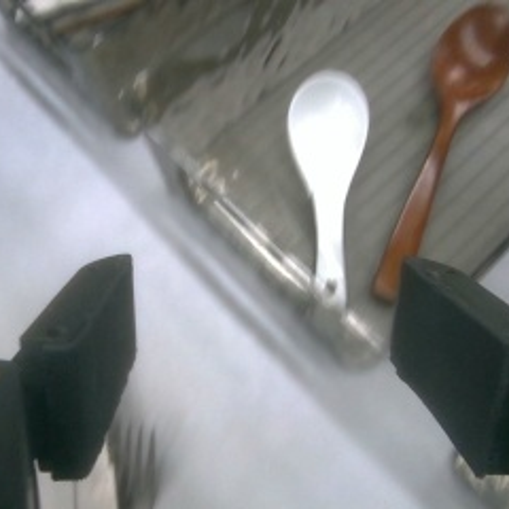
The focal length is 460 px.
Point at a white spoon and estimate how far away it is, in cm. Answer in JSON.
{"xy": [325, 136], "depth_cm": 24.4}
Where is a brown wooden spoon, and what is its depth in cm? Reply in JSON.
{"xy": [452, 96], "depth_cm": 24.5}
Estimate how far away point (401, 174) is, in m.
0.250
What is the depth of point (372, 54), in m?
0.278
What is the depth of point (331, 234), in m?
0.227
